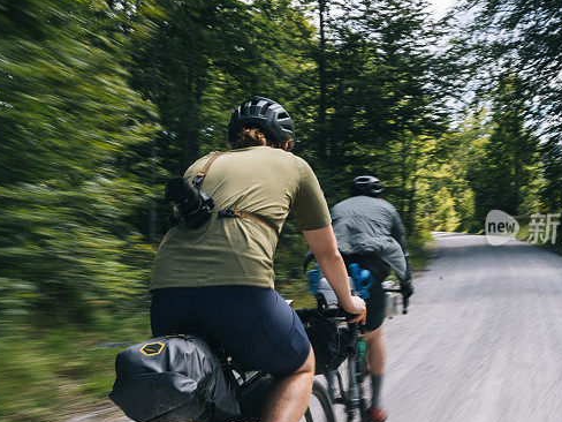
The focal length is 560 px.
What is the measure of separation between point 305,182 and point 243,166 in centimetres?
26

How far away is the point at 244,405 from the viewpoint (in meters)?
2.08

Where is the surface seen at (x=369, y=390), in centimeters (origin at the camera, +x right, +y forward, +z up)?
(72, 454, -146)

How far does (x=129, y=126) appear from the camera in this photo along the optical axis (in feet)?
17.8

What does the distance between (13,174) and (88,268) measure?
1.29m

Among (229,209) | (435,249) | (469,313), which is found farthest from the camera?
(435,249)

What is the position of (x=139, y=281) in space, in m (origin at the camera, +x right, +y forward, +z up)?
(-1.50, 5.95, -0.76)

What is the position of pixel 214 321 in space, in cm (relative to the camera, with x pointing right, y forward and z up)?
(-22, 188, -37)

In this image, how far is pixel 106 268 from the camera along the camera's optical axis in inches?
213

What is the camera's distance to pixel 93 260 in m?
5.27

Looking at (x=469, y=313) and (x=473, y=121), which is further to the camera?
(x=473, y=121)

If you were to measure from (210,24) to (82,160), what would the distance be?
9.75 meters

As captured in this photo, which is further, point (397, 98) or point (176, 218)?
point (397, 98)

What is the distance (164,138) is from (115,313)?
19.8 ft

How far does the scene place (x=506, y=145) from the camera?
87.9ft

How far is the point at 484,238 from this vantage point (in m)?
33.9

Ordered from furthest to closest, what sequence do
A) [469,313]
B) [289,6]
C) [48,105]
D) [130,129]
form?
[289,6] > [469,313] > [130,129] > [48,105]

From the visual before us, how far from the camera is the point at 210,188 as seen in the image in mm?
2000

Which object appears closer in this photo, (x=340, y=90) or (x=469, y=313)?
(x=469, y=313)

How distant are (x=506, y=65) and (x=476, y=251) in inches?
312

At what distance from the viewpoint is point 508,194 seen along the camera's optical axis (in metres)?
51.2

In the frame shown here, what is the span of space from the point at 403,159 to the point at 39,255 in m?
20.5

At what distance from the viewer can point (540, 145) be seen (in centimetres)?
2334
